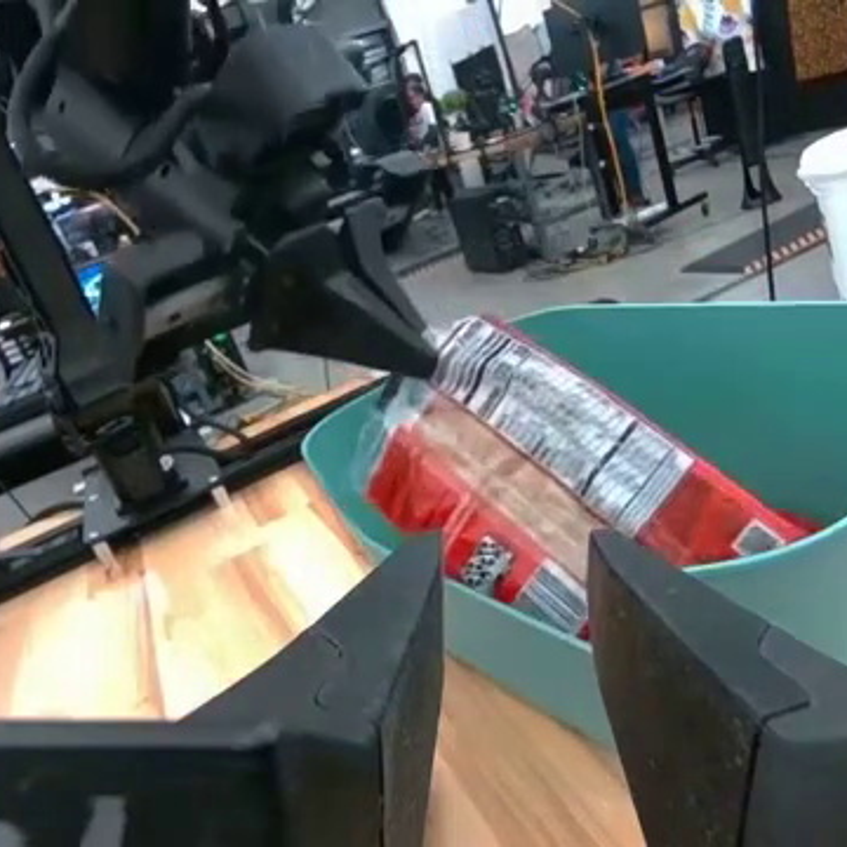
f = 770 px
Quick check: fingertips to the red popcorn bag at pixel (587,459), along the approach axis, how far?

0.154 m.

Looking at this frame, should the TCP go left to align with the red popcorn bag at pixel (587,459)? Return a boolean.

False

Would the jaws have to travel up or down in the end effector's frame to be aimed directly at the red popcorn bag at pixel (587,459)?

Down.

